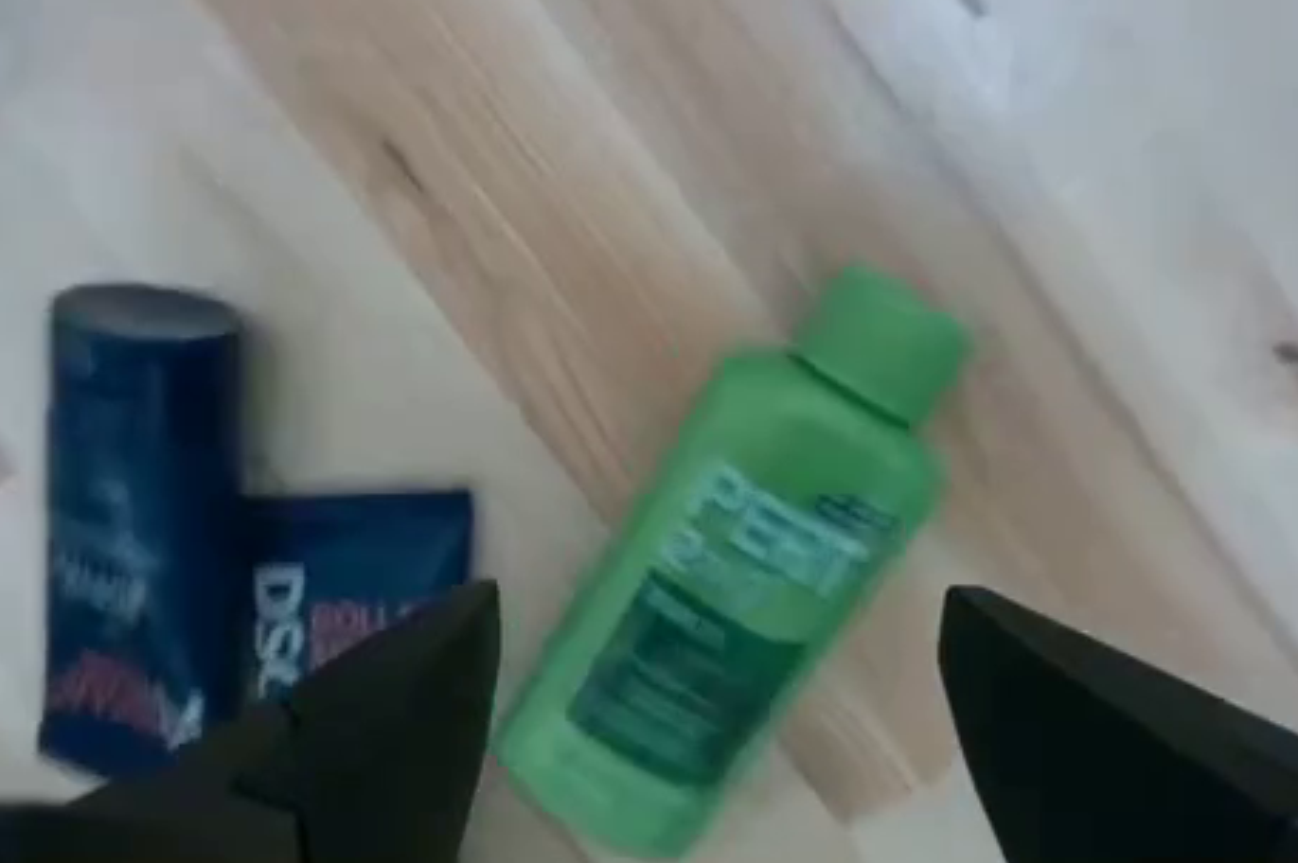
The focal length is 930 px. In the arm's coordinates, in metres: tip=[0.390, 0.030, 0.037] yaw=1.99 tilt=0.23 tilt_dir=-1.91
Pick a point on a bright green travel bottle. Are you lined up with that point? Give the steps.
Bright green travel bottle: pixel (793, 492)
Spot straight below the gripper: (739, 555)
Gap right in the picture ≈ 0.008 m
Gap up in the picture ≈ 0.010 m
Picture right, in the arm's axes = (cos(yaw), sin(yaw)) = (cos(1.99), sin(1.99)) = (-0.407, 0.913)
Picture up, in the arm's axes = (-sin(yaw), cos(yaw)) = (-0.913, -0.407)
Move = gap right × picture right + gap up × picture up = 0.008 × (-0.407, 0.913) + 0.010 × (-0.913, -0.407) = (-0.012, 0.003) m
New position = tip + move = (0.390, 0.030) + (-0.012, 0.003) = (0.378, 0.033) m
Length of the move = √((-0.012)² + 0.003²) = 0.012 m
Lined up (within 0.02 m)? 0.012 < 0.02, so yes
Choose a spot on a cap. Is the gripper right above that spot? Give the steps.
Cap: pixel (881, 344)
Spot straight below the gripper: (739, 555)
Gap right in the picture ≈ 0.018 m
Gap up in the picture ≈ 0.031 m
Picture right, in the arm's axes = (cos(yaw), sin(yaw)) = (cos(1.99), sin(1.99)) = (-0.407, 0.913)
Picture up, in the arm's axes = (-sin(yaw), cos(yaw)) = (-0.913, -0.407)
Move = gap right × picture right + gap up × picture up = 0.018 × (-0.407, 0.913) + 0.031 × (-0.913, -0.407) = (-0.036, 0.004) m
New position = tip + move = (0.390, 0.030) + (-0.036, 0.004) = (0.354, 0.034) m
Length of the move = √((-0.036)² + 0.004²) = 0.036 m
Lined up (within 0.02 m)? 0.036 ≥ 0.02, so no
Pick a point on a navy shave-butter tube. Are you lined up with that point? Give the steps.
Navy shave-butter tube: pixel (143, 415)
Spot straight below the gripper: (739, 555)
Gap right in the picture ≈ -0.095 m
Gap up in the picture ≈ 0.018 m
Picture right, in the arm's axes = (cos(yaw), sin(yaw)) = (cos(1.99), sin(1.99)) = (-0.407, 0.913)
Picture up, in the arm's axes = (-sin(yaw), cos(yaw)) = (-0.913, -0.407)
Move = gap right × picture right + gap up × picture up = -0.095 × (-0.407, 0.913) + 0.018 × (-0.913, -0.407) = (0.022, -0.094) m
New position = tip + move = (0.390, 0.030) + (0.022, -0.094) = (0.412, -0.064) m
Length of the move = √(0.022² + (-0.094)²) = 0.097 m
Lined up (within 0.02 m)? 0.097 ≥ 0.02, so no
